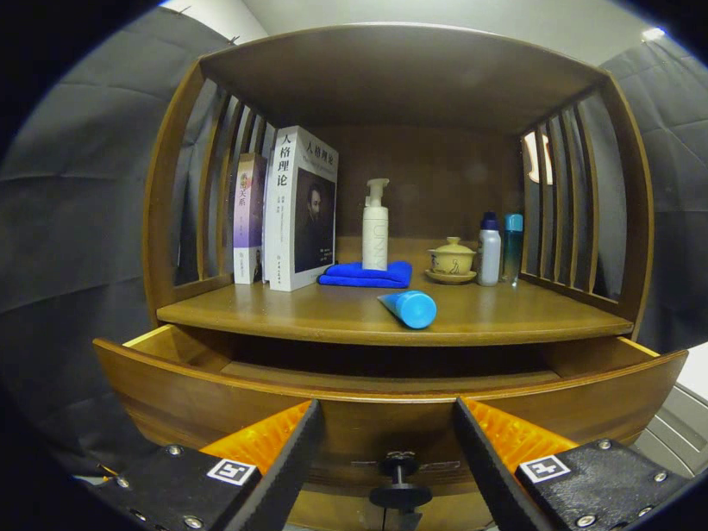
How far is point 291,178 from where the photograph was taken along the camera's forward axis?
36.7 cm

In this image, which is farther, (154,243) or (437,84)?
(437,84)

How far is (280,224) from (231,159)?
6.59 inches

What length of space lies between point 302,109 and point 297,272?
1.207 ft

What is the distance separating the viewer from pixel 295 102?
431mm

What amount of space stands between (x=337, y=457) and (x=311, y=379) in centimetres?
21.7

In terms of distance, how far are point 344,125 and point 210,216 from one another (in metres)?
0.372

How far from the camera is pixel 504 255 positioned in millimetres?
456

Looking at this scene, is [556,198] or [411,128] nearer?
[556,198]

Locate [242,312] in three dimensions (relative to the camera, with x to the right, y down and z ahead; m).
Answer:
(-0.118, 0.054, 0.277)

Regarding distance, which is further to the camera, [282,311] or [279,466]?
[282,311]

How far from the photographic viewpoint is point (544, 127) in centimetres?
37.5

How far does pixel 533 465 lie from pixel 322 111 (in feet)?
2.020

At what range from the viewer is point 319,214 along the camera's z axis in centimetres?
45.9

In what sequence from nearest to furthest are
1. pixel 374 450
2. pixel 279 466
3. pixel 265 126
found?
pixel 279 466 < pixel 374 450 < pixel 265 126

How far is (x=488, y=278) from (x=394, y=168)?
0.318 meters

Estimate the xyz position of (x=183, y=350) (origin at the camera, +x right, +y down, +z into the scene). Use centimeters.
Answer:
(-20.6, 10.8, 27.6)

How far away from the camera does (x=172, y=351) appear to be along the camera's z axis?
25.6cm

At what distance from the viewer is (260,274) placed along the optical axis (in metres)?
0.457

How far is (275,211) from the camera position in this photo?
0.376 metres

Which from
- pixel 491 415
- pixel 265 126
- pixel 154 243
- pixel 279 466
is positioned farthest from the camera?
pixel 265 126

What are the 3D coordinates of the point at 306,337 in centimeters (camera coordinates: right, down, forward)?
(-4.2, 7.0, 23.4)

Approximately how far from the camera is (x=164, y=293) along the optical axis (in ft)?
0.910
